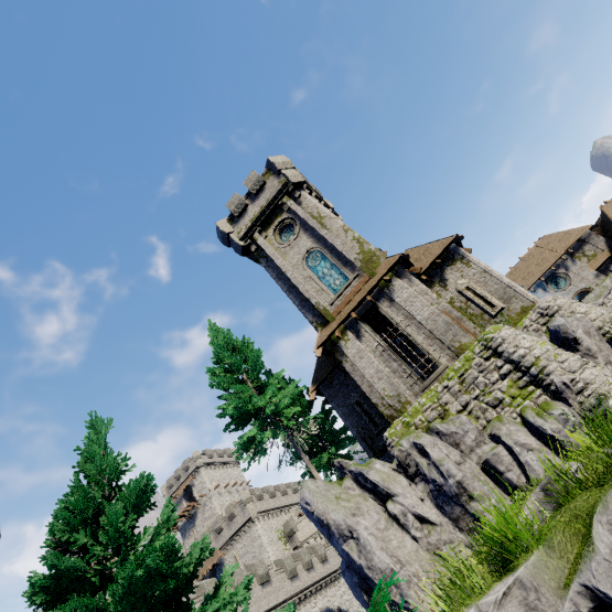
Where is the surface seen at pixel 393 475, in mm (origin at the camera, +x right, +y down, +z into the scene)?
(3543, 6856, 14218)

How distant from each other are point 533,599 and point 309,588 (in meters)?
41.7

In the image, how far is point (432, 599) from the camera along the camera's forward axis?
4.73 meters

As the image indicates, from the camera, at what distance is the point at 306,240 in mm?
23188

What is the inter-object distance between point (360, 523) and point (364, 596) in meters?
2.15

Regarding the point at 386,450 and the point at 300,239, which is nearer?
the point at 386,450

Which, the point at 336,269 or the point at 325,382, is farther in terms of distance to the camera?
the point at 325,382

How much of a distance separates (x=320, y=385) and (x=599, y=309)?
14.9 meters

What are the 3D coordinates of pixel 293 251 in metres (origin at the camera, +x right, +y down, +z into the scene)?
(-0.77, -3.62, 23.53)

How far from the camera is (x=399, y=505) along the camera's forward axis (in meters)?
13.1

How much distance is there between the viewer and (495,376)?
45.9 feet

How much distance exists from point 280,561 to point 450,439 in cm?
3235

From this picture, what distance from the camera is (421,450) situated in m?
13.3

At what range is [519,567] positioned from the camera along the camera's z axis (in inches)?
159

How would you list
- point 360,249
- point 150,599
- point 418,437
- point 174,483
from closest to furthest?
point 150,599 < point 418,437 < point 360,249 < point 174,483

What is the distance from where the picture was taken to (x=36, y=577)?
7.98m

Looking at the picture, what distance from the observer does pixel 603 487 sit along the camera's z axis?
3.93 meters

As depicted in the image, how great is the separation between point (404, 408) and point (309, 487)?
552 cm

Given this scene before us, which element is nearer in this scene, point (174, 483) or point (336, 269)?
point (336, 269)

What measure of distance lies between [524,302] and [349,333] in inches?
353

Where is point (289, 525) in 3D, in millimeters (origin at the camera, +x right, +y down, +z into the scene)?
(-2285, 31262, 50603)

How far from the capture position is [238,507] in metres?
51.6

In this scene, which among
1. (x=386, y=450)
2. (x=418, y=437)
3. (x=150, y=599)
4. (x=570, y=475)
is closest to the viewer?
(x=570, y=475)
